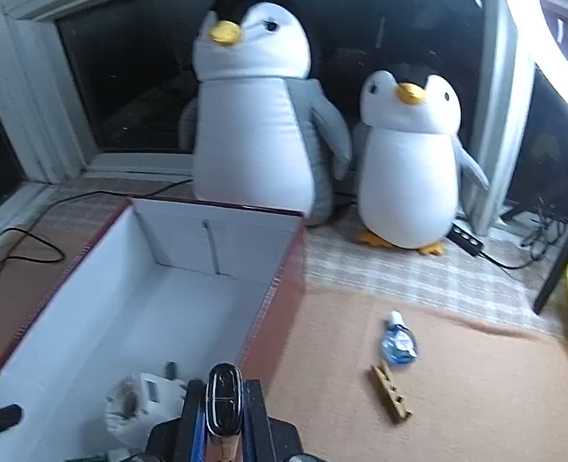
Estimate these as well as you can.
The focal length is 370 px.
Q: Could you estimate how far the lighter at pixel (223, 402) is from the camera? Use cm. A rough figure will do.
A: 10 centimetres
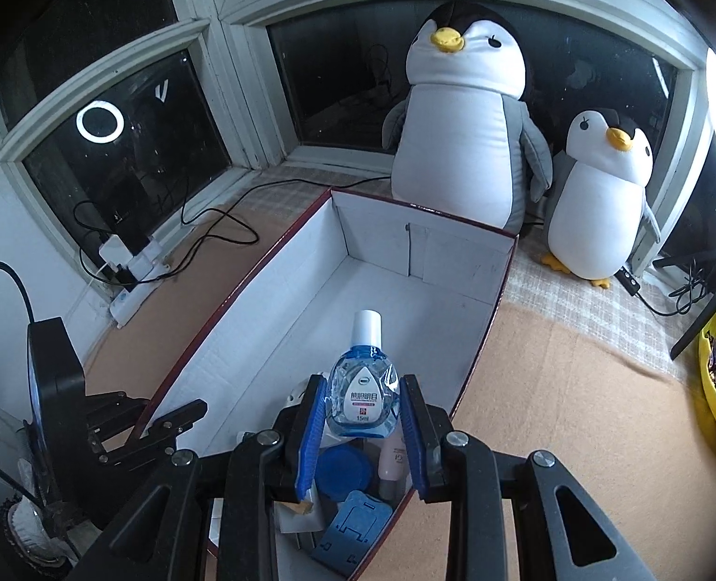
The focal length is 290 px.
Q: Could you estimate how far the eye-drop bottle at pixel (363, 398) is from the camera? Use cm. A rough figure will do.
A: 11 centimetres
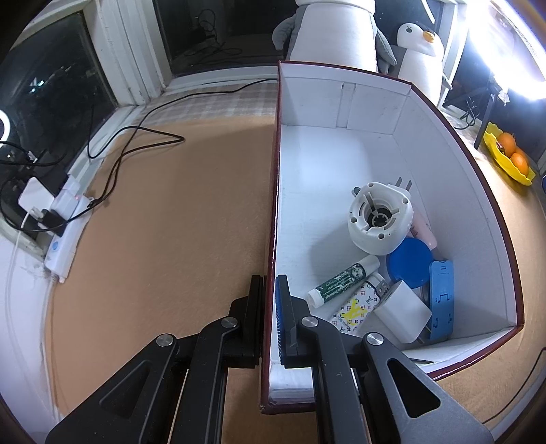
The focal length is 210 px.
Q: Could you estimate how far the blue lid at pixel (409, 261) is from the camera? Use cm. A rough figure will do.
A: 16 centimetres
